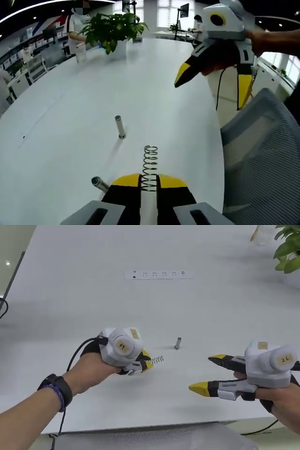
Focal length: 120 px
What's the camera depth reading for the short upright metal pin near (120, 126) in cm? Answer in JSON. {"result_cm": 22.7}
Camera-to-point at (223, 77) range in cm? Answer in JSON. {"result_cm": 251.4}
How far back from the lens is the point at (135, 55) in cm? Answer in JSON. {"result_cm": 73.9}
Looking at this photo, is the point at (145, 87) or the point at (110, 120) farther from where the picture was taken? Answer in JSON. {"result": "point at (145, 87)"}
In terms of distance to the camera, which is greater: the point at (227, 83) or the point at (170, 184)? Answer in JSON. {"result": "point at (227, 83)"}
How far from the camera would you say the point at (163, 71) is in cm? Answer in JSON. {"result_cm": 51.9}
